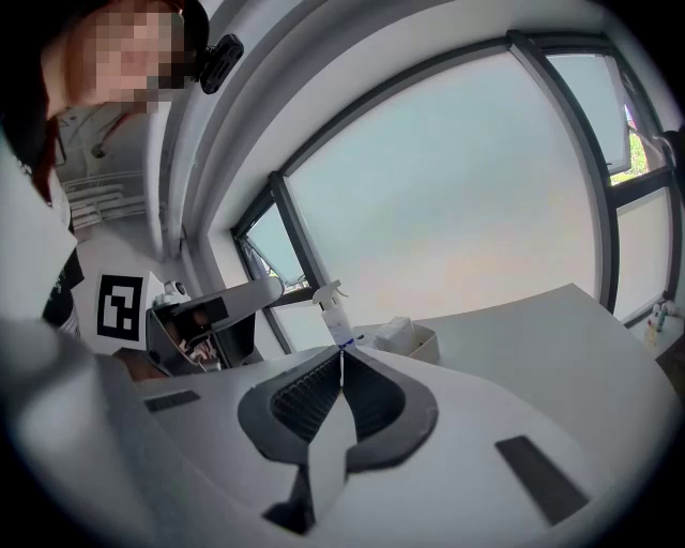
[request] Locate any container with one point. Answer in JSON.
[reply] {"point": [414, 343]}
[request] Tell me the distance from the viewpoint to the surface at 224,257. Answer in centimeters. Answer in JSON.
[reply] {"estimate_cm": 138.4}
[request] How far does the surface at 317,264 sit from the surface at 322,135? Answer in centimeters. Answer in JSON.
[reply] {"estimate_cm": 78.8}
